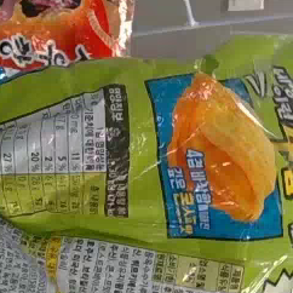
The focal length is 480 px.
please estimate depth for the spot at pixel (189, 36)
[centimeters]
166.2
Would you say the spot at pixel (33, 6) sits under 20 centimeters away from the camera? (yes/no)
no
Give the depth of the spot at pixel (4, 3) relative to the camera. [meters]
0.421
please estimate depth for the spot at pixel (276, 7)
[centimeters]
164.8
